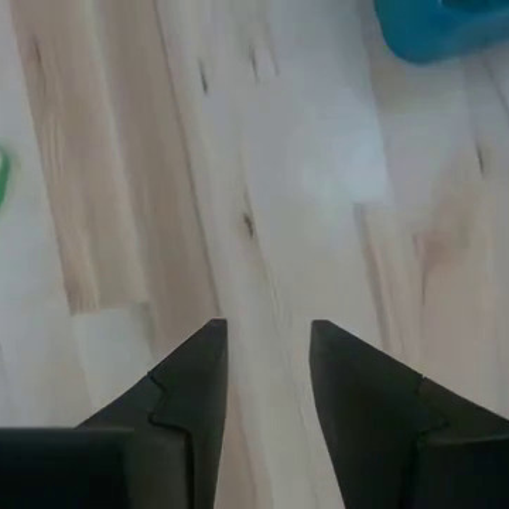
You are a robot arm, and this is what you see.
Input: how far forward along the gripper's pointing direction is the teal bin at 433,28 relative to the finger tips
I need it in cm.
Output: Looks like 9.8 cm.
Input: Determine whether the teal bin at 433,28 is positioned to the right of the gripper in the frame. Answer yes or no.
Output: Yes
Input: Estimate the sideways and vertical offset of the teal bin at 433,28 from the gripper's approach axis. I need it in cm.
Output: Shift 6.9 cm to the right and 7.7 cm up.
